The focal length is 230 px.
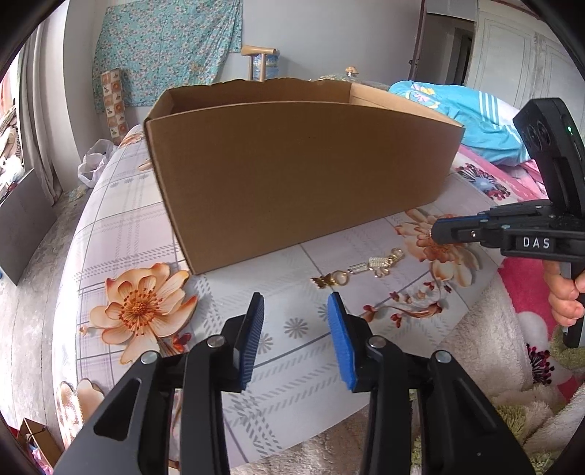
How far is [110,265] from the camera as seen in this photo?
0.458ft

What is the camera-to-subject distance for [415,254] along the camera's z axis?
17.6 cm

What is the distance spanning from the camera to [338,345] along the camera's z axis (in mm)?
90

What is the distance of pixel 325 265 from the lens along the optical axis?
0.533 feet

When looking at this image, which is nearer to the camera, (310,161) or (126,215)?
(310,161)

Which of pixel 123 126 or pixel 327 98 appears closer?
pixel 327 98

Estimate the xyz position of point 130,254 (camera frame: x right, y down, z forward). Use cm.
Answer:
(-13.5, 0.7, 15.1)

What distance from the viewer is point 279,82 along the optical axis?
0.244 m

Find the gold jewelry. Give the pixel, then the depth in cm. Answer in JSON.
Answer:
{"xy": [358, 268], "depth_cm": 16.2}

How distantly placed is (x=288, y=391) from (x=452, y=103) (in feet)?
2.830

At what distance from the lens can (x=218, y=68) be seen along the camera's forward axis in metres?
1.411

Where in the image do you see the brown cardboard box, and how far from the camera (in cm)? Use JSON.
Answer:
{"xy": [293, 175], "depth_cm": 12.3}

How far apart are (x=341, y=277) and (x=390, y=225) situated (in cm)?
8.5

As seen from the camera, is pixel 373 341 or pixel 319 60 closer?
pixel 373 341

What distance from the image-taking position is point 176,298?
132mm

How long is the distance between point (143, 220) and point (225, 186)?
0.130 m

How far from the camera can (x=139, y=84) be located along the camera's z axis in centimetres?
111.8

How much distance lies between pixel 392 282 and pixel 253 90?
27.4 centimetres

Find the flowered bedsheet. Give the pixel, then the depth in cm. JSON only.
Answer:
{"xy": [110, 227], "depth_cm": 16.9}

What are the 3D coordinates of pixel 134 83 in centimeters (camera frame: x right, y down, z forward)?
(-125.0, -128.6, 108.7)
